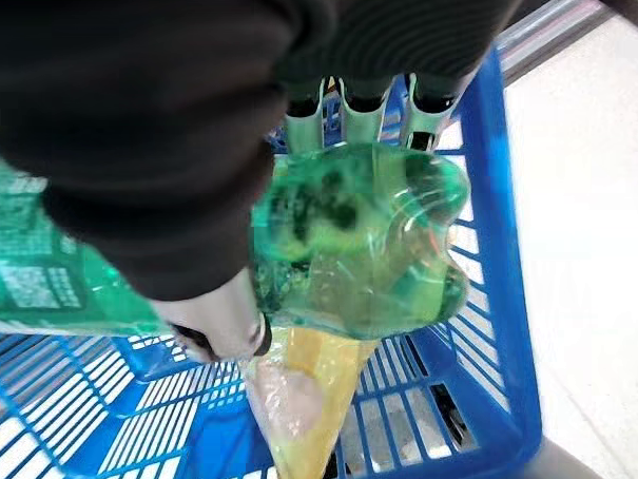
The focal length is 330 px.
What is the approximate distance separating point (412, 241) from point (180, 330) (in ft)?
0.240

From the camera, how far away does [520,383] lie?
18.5 centimetres

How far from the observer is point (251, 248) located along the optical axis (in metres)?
0.108

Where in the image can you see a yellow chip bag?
[302, 405]

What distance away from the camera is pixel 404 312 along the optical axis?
11.1 centimetres

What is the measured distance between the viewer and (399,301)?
0.362ft

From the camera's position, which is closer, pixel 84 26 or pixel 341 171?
pixel 84 26

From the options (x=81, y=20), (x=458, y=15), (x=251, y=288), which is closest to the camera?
(x=81, y=20)

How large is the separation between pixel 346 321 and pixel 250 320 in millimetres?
35

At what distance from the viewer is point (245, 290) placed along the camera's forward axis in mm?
84

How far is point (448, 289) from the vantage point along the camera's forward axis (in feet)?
0.370

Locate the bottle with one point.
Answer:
[354, 231]

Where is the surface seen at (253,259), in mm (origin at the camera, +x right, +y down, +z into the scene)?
(-22, 7, 109)

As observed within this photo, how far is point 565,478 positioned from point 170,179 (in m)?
0.290

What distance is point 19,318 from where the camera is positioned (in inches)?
4.73

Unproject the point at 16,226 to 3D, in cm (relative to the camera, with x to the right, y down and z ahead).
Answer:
(-10.6, -0.5, 11.3)

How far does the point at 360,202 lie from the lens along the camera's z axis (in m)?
0.107

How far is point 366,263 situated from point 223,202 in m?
0.059

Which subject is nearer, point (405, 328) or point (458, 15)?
point (458, 15)
